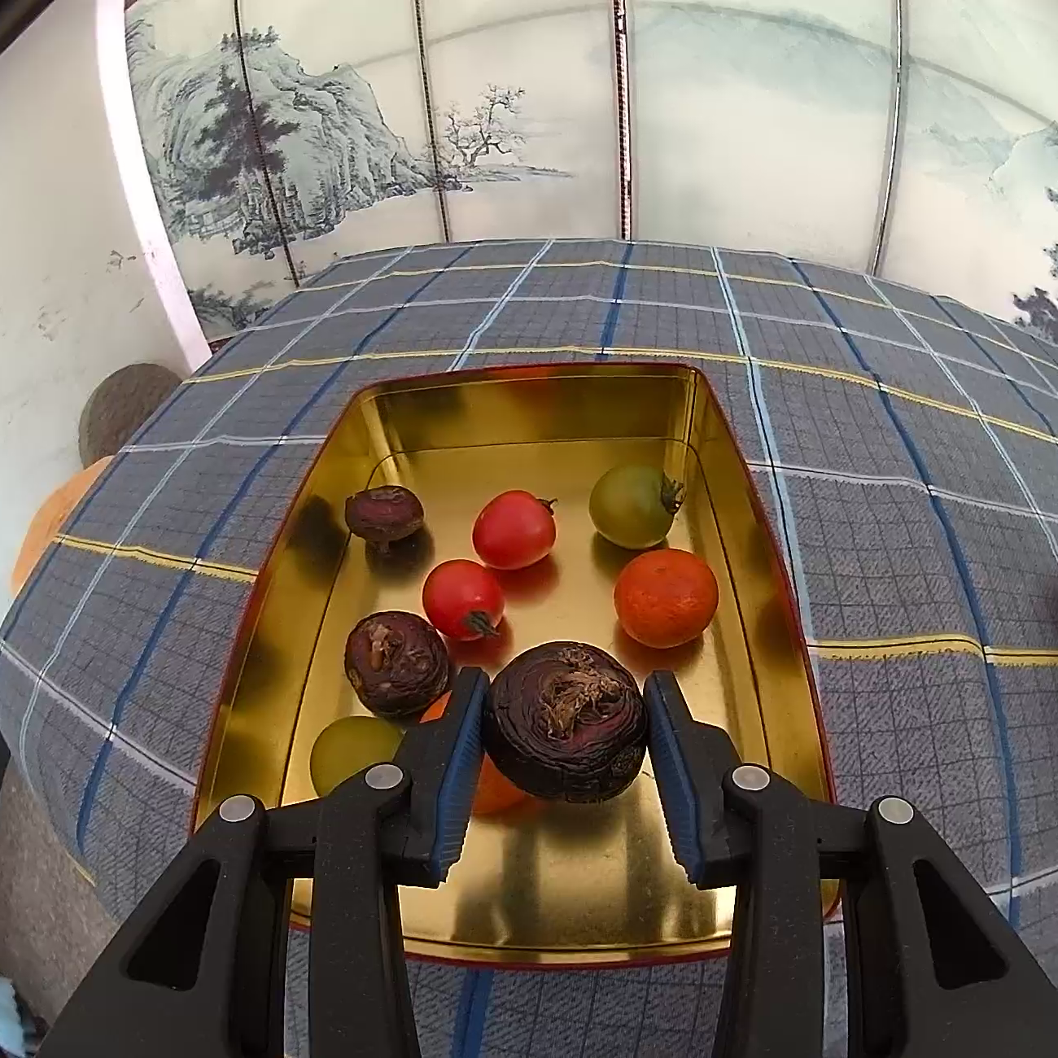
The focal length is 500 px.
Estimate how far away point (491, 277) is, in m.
0.459
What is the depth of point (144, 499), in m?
0.270
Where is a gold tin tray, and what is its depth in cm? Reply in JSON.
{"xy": [545, 883], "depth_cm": 13.1}
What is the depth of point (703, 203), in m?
0.714
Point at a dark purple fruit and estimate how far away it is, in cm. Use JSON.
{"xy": [563, 729], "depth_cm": 9.6}
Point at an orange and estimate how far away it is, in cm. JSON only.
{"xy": [667, 592], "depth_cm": 16.6}
